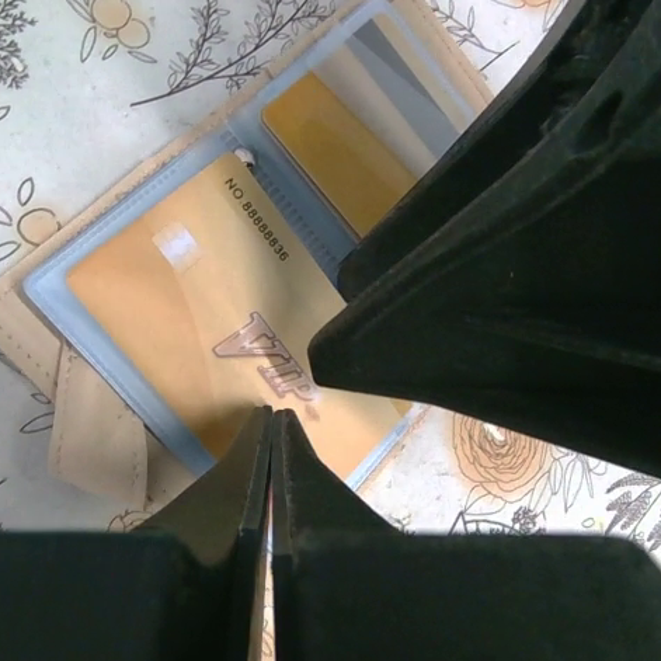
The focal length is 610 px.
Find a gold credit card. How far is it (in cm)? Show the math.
Location: (202, 288)
Opposite edges: (147, 214), (343, 476)
Apparent size = √((343 − 147)² + (476 − 214)²) = 327 px
Actual size ≈ 8.6 cm
Depth = focal length × actual size / apparent size = 610 × 8.6 / 327 = 16.0 cm
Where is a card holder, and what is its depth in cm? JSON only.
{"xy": [94, 462], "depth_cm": 14.3}
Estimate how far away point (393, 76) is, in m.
0.187
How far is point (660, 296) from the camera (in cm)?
10.1
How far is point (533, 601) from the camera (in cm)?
3.1
